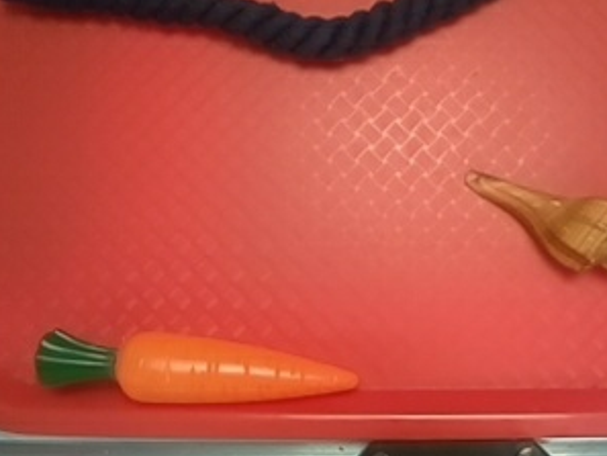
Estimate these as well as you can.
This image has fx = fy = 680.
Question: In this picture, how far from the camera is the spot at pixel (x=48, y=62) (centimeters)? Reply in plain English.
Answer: The spot at pixel (x=48, y=62) sits 30.9 cm from the camera.

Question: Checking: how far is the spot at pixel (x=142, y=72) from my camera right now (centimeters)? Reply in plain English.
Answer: The camera sees the spot at pixel (x=142, y=72) at a depth of 30.3 cm.

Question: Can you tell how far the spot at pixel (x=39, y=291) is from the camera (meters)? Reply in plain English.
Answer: The spot at pixel (x=39, y=291) is at a depth of 0.298 m.

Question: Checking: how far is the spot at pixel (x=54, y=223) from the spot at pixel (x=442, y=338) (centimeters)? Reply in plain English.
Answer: The segment joining the spot at pixel (x=54, y=223) and the spot at pixel (x=442, y=338) has a length of 17.1 cm.

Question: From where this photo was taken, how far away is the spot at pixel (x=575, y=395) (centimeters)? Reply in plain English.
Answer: In camera coordinates, the spot at pixel (x=575, y=395) has a depth of 26.0 cm.

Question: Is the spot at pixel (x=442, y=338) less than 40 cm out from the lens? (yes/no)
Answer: yes

